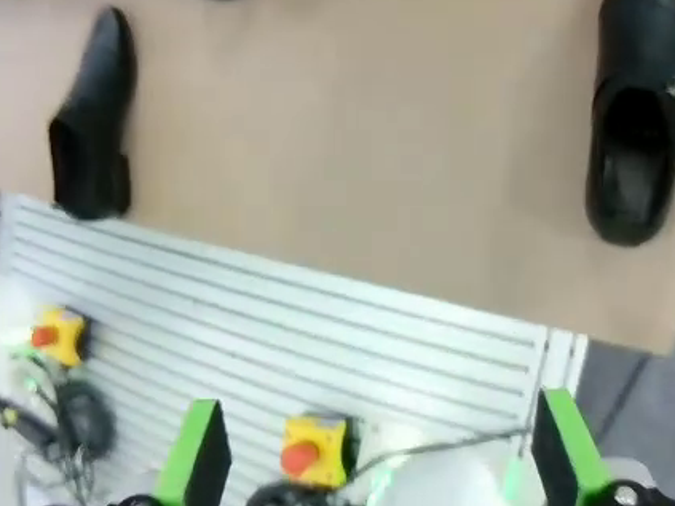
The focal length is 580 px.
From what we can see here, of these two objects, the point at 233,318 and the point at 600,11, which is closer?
the point at 600,11

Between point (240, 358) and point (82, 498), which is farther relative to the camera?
point (82, 498)

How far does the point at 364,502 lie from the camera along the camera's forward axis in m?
0.72

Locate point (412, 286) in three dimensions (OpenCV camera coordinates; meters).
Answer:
(0.073, 0.033, 0.563)

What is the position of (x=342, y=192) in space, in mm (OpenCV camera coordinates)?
(5, -61, 586)

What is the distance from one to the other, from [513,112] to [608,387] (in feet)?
3.37

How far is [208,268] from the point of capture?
826 millimetres

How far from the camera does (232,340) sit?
32.10 inches

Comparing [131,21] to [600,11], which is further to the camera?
[131,21]

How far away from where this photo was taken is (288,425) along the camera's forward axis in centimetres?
72.4

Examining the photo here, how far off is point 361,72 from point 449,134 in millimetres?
113

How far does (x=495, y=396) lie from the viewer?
2.185ft

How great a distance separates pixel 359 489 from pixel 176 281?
40.1cm

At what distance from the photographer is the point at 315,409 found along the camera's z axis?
766 millimetres

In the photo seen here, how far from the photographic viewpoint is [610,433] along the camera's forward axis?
1.28m

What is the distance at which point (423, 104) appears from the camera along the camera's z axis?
1.792ft

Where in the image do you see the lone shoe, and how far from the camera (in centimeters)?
[637, 96], 40.4 centimeters

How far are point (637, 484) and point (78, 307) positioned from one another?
3.265ft
